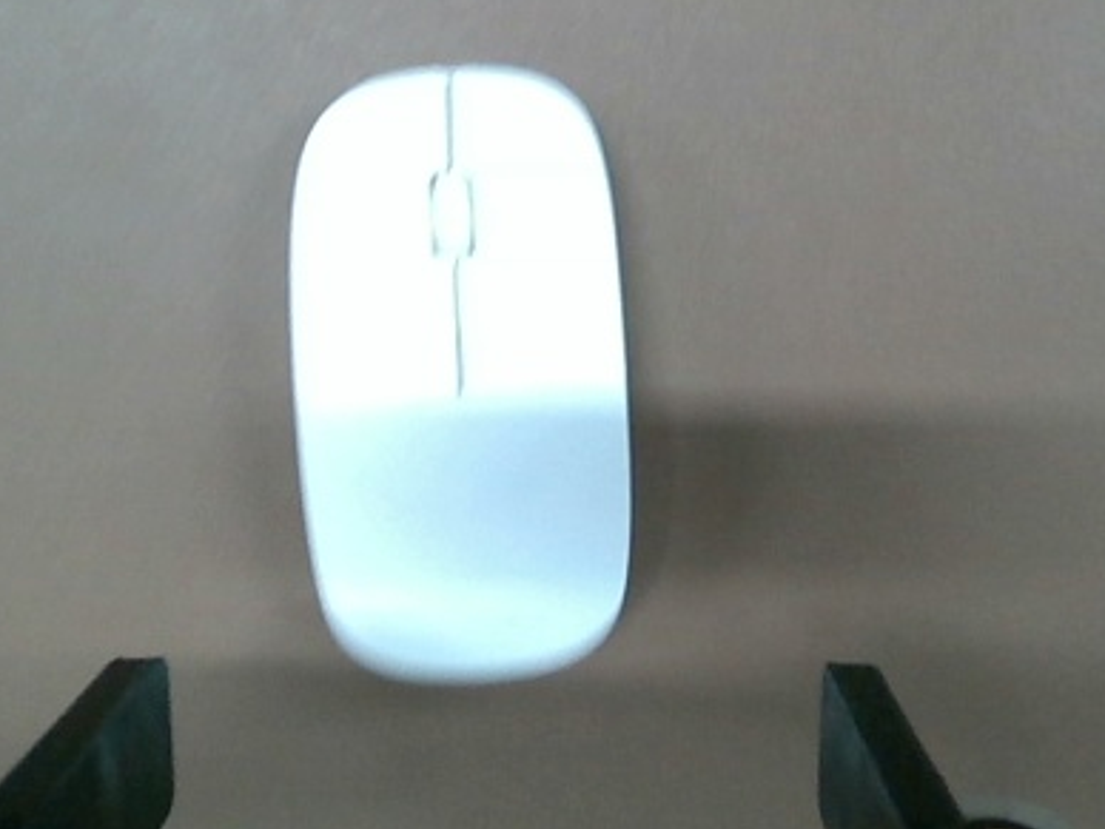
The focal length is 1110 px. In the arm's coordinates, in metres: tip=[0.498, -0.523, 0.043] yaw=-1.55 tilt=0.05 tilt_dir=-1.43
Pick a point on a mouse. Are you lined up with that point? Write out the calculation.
Mouse: pixel (454, 266)
Where the gripper would land: (500, 597)
Offset right in the picture ≈ -0.007 m
Offset up in the picture ≈ 0.060 m
Picture right, in the arm's axes = (cos(yaw), sin(yaw)) = (cos(-1.55), sin(-1.55)) = (0.021, -1.000)
Picture up, in the arm's axes = (-sin(yaw), cos(yaw)) = (1.000, 0.021)
Move = offset right × picture right + offset up × picture up = -0.007 × (0.021, -1.000) + 0.060 × (1.000, 0.021) = (0.060, 0.008) m
Target = tip + move = (0.498, -0.523) + (0.060, 0.008) = (0.558, -0.515) m
Distance to move = √(0.060² + 0.008²) = 0.061 m
Lined up (within 0.02 m)? 0.061 ≥ 0.02, so no
